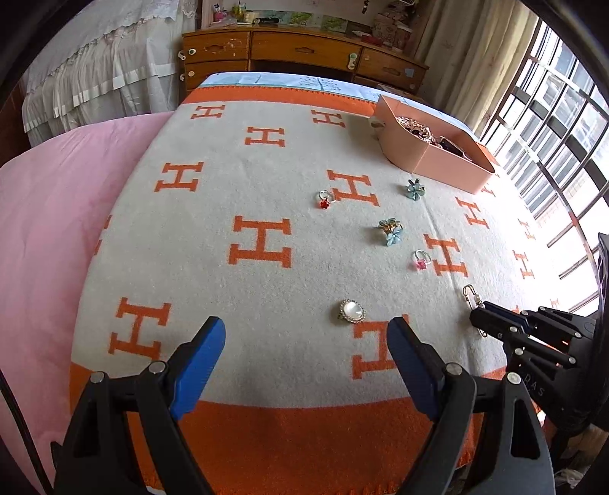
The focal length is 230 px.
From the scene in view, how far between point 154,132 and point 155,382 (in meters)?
0.595

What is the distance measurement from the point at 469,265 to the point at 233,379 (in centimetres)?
23.4

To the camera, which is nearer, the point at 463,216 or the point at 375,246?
the point at 375,246

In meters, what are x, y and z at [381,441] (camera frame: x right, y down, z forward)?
(0.052, 0.121, 0.113)

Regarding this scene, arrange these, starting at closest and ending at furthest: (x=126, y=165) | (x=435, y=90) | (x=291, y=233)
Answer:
(x=291, y=233), (x=126, y=165), (x=435, y=90)

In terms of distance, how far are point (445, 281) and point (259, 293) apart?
6.26 inches

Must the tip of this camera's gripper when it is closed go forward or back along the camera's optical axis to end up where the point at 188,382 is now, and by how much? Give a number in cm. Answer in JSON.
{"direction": "back", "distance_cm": 6.1}

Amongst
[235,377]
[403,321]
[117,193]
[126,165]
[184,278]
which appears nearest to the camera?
[403,321]

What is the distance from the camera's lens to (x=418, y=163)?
239mm

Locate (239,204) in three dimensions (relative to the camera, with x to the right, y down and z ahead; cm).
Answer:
(-5.3, -4.6, 19.0)

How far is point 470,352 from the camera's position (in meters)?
0.150

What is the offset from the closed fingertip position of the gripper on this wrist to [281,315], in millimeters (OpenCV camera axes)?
(-14, 2, 19)

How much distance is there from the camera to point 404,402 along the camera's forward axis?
12.8 cm

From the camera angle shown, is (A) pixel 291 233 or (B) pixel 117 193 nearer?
(A) pixel 291 233

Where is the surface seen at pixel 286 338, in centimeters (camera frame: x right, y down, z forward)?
(-1.0, 5.1, 14.3)

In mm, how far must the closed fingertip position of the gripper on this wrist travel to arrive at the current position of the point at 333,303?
36

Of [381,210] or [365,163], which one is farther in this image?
[365,163]

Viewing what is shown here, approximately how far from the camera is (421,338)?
0.154 m

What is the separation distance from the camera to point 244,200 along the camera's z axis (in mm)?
193

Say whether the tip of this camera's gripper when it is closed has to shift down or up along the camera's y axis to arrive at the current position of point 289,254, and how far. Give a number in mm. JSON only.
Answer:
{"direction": "up", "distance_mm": 38}

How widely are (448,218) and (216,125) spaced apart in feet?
0.993

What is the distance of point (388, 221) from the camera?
0.190 metres

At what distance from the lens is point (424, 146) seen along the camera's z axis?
8.54 inches

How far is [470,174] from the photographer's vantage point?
0.236 metres

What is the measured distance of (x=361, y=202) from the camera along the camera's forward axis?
211 millimetres

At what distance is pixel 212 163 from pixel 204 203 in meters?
0.056

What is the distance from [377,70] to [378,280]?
1.126m
